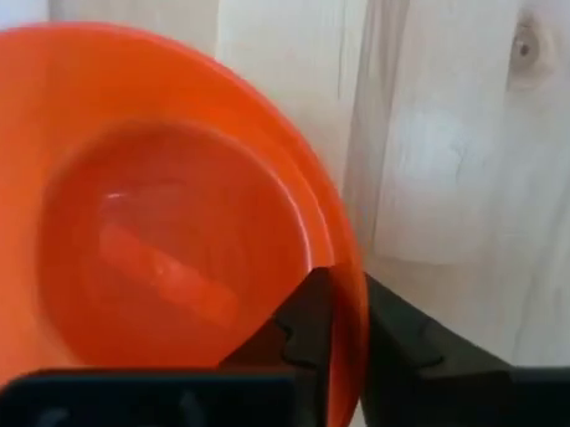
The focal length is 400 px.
Question: What is the depth value of the spot at x=107, y=257 (meters)? Answer in a sentence.
Answer: Relative to the camera, the spot at x=107, y=257 sits at a depth of 0.146 metres.

Question: Checking: how far is the spot at x=72, y=73 from my camera right now (meters)? Answer in a sentence.
Answer: In camera coordinates, the spot at x=72, y=73 has a depth of 0.120 metres.

Question: distance camera the spot at x=37, y=155
(in meters) Answer in a sentence.
Answer: The estimated depth of the spot at x=37, y=155 from the camera is 0.135 metres.

Question: Please tell me the depth of the red bowl at x=124, y=211 as seen from the camera. (in meters) Answer in a sentence.
Answer: The red bowl at x=124, y=211 sits 0.144 metres from the camera.

Question: Estimate how far from the lens the spot at x=68, y=267 is. (in meters) Answer in a sentence.
Answer: From the lens, the spot at x=68, y=267 is about 0.146 metres away.

Question: Where along the depth axis is the spot at x=73, y=279, counting from the camera (meters)? Answer in a sentence.
Answer: The distance between the lens and the spot at x=73, y=279 is 0.146 metres.

